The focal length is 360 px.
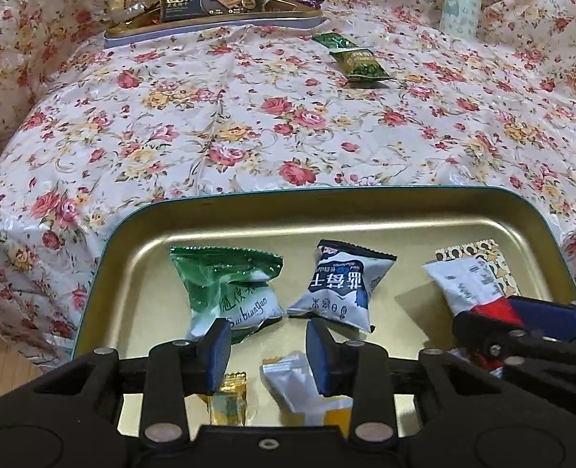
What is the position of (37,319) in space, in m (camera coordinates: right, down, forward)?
(-0.270, 0.091, 0.309)

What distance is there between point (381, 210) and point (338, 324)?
3.54 inches

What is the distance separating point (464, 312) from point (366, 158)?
153mm

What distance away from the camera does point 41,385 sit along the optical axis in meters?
0.066

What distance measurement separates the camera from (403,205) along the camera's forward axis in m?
0.247

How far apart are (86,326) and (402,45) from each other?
0.487m

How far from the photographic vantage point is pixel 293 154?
0.900 feet

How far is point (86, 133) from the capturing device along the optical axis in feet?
0.958

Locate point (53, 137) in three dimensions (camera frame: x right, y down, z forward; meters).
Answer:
(-0.227, -0.096, 0.286)

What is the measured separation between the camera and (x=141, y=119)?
30.3 cm

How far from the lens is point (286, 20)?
1.333 ft

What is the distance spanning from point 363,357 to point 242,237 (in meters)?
0.170

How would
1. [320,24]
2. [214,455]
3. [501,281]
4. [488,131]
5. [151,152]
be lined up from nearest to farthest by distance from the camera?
[214,455] < [501,281] < [151,152] < [488,131] < [320,24]

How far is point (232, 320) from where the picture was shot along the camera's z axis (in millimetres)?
190

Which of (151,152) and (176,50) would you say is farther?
(176,50)

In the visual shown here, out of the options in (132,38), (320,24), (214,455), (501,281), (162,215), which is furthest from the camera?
(320,24)

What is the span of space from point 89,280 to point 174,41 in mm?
324

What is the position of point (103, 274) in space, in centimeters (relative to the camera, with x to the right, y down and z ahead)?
(-11.7, 2.5, 20.4)

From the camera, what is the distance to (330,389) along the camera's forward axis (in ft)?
0.318

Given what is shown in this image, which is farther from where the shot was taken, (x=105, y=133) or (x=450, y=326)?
(x=105, y=133)

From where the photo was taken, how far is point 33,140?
0.281 metres

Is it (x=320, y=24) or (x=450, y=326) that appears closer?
(x=450, y=326)

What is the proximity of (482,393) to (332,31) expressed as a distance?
490 millimetres
